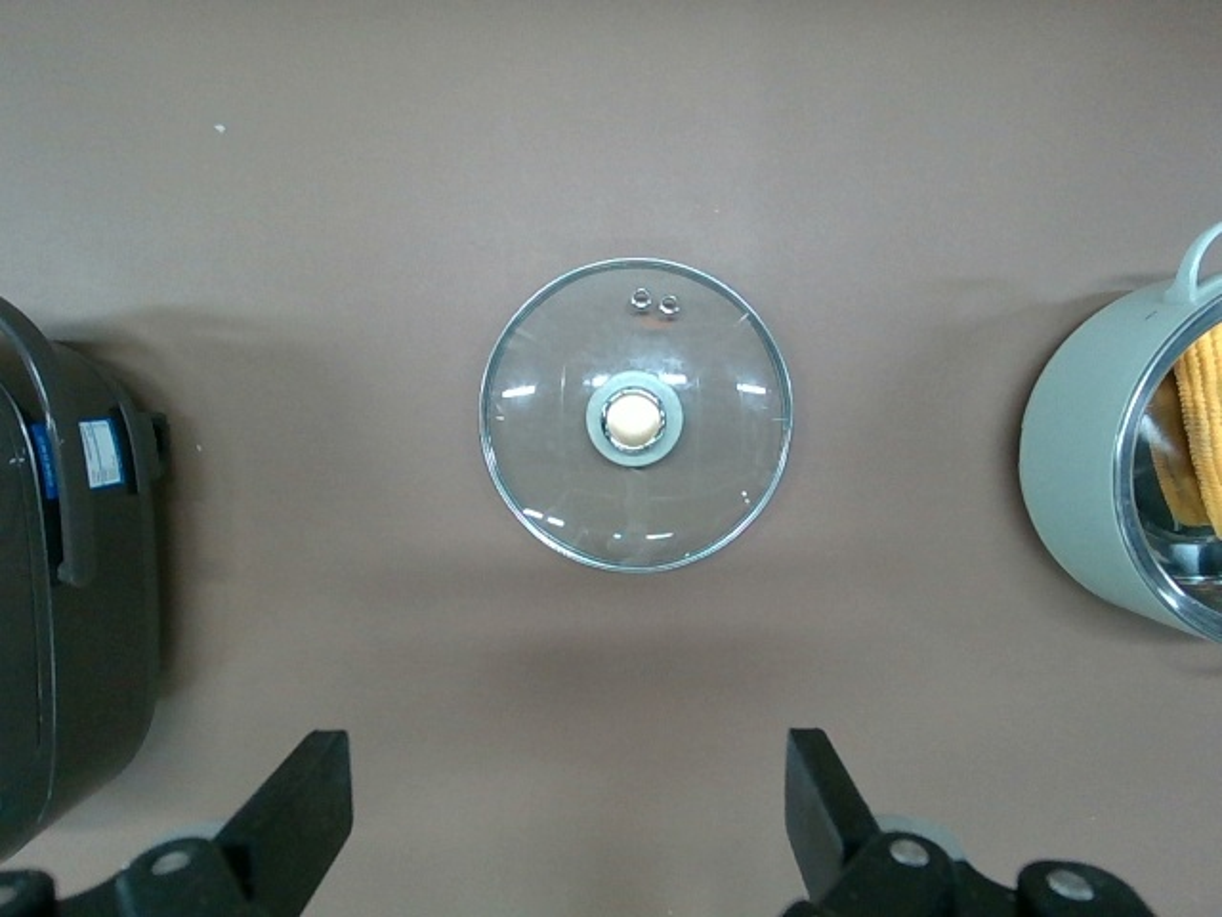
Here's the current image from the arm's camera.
The real-world width of the lid near (638,402) is close to 0.238 m.
The range from the camera to the lid near (638,402) is 0.526 m.
